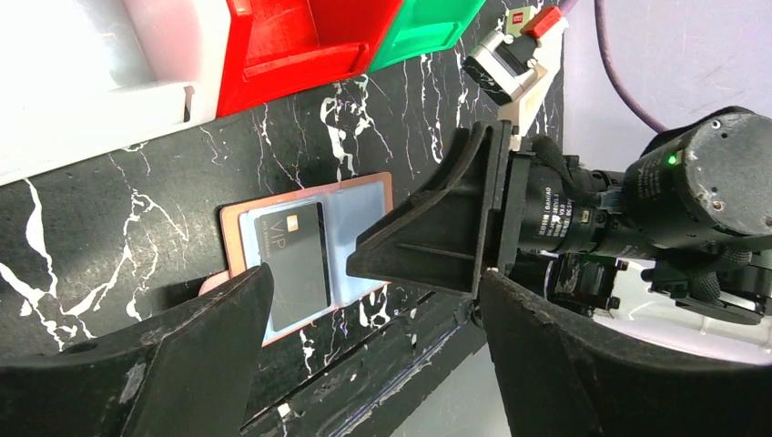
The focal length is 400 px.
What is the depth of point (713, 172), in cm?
17.1
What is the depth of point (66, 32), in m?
0.18
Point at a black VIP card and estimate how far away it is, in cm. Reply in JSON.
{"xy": [290, 228], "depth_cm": 27.8}
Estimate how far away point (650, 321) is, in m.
0.45
